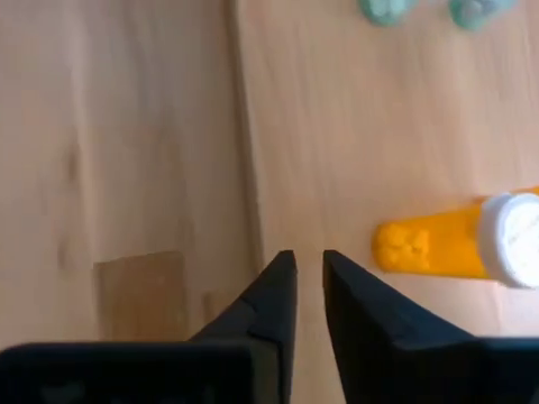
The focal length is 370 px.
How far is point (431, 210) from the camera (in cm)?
16.9
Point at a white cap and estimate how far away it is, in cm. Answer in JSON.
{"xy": [521, 229], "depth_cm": 11.1}
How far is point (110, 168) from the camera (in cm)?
16.5
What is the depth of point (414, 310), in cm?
6.8
